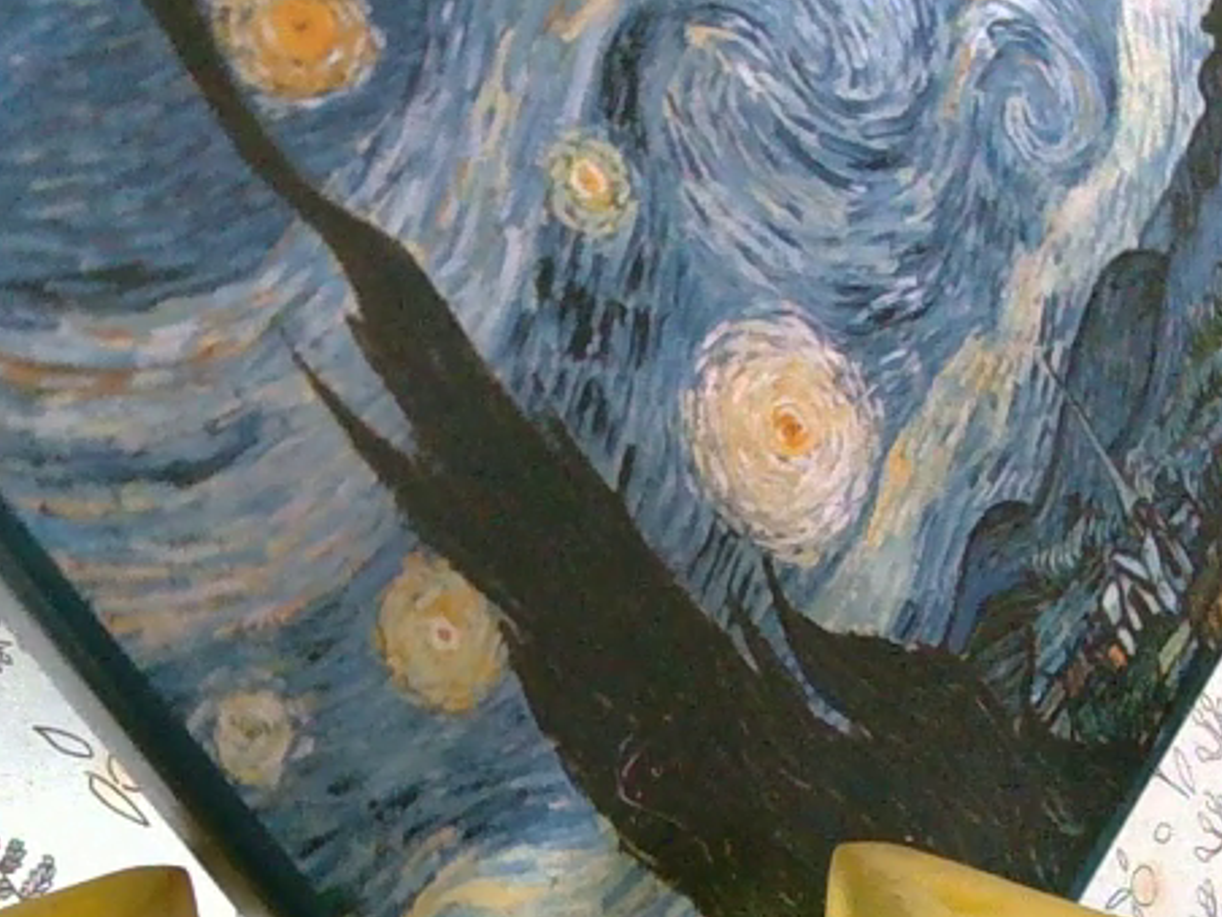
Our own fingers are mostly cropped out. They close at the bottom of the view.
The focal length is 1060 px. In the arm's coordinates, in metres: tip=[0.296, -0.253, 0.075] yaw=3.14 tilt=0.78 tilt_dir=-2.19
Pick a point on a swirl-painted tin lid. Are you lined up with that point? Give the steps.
Swirl-painted tin lid: at (560, 363)
Going straight down, the gripper lands at: (508, 912)
Error right in the picture ~ 0.003 m
Error up in the picture ~ 0.049 m
Picture right, in the arm's axes = (cos(yaw), sin(yaw)) = (cos(3.14), sin(3.14)) = (-1.000, 0.002)
Picture up, in the arm's axes = (-sin(yaw), cos(yaw)) = (-0.002, -1.000)
Move = error right * picture right + error up * picture up = 0.003 * (-1.000, 0.002) + 0.049 * (-0.002, -1.000) = (-0.003, -0.049) m
Target = tip + move = (0.296, -0.253) + (-0.003, -0.049) = (0.293, -0.302) m
Distance to move = sqrt((-0.003)**2 + (-0.049)**2) = 0.049 m
Lined up (within 0.02 m)? 0.049 >= 0.02, so no
